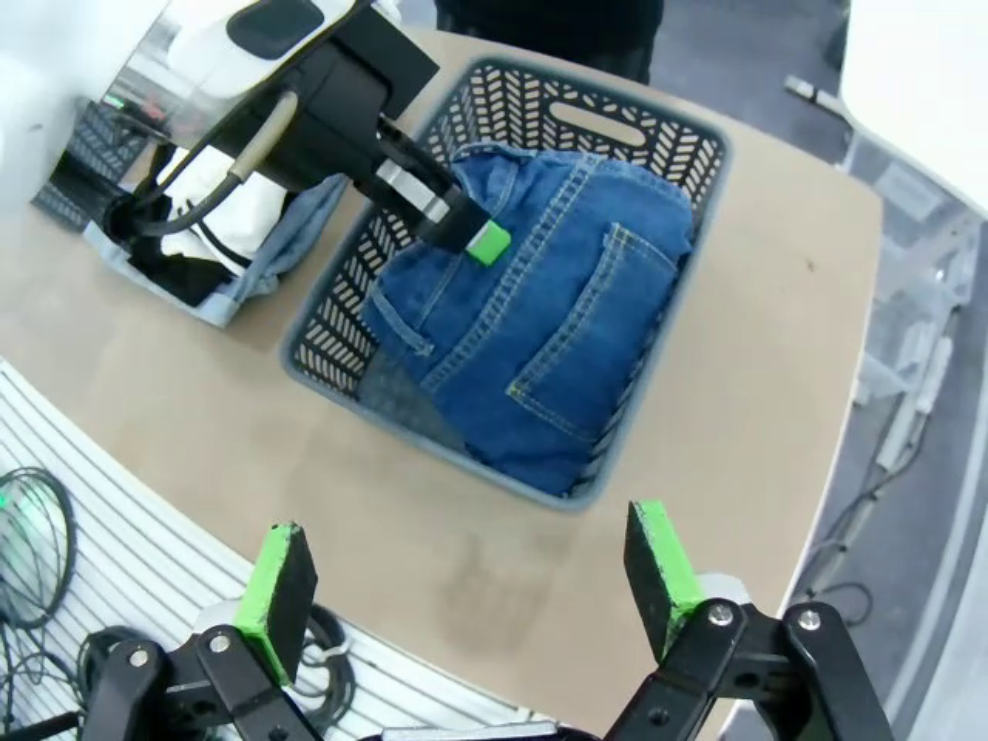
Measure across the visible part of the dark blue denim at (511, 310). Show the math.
True size ≈ 20.8 cm
Endpoints: (454, 428), (588, 155)
Apparent size = √((588 - 454)² + (428 - 155)²) = 304 px
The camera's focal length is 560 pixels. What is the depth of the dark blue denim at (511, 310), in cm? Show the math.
Depth = focal length × true size / apparent size = 560 × 20.8 / 304 = 38.3 cm
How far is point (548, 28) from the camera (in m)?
0.647
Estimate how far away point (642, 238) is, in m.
0.335
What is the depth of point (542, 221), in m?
0.340
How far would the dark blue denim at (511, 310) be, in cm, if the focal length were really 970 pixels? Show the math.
Depth = focal length × true size / apparent size = 970 × 20.8 / 304 = 66.4 cm
